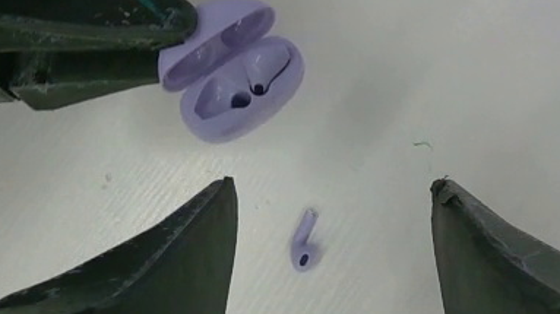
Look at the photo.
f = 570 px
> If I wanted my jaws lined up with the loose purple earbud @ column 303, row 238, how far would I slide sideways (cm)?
left 1.8 cm
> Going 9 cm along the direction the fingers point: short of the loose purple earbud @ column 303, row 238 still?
no
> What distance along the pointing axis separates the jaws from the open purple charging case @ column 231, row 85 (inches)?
2.2 in
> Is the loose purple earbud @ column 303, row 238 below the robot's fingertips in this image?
yes
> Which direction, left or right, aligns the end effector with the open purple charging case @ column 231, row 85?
left
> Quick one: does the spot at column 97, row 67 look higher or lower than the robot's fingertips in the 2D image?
higher
